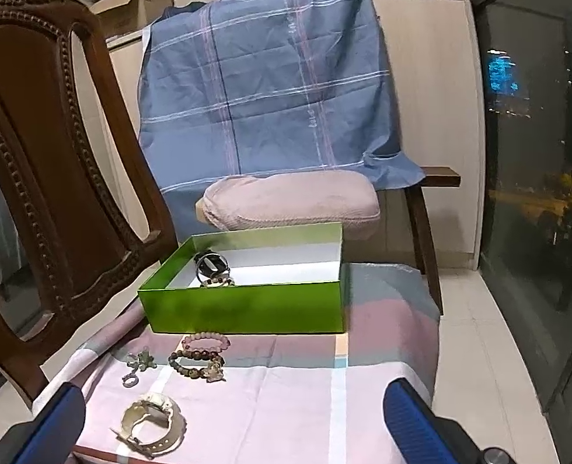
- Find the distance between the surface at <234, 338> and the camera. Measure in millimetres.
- 448 millimetres
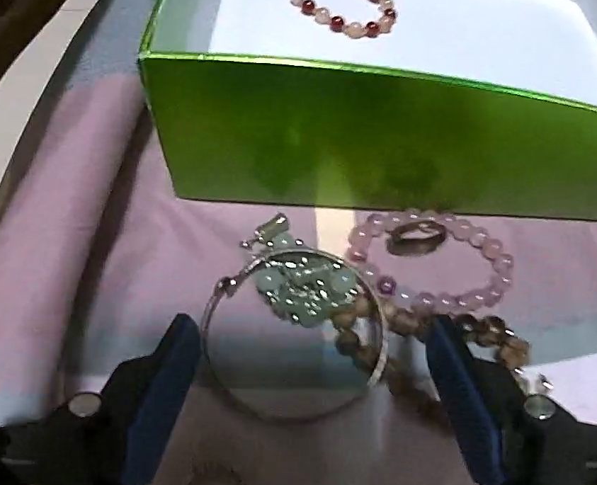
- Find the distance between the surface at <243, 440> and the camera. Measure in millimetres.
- 127 millimetres
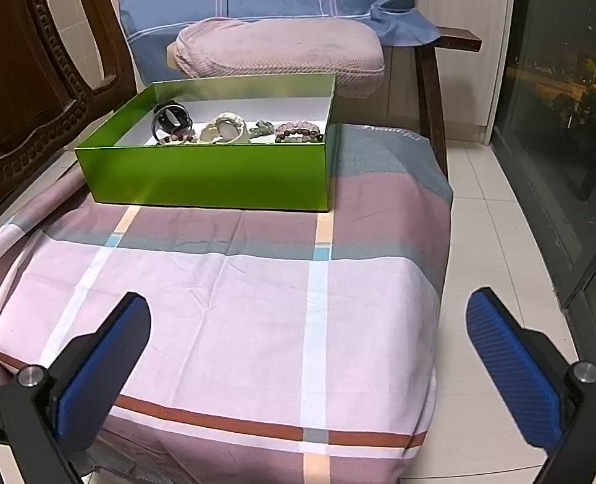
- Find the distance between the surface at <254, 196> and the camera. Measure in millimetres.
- 362 millimetres
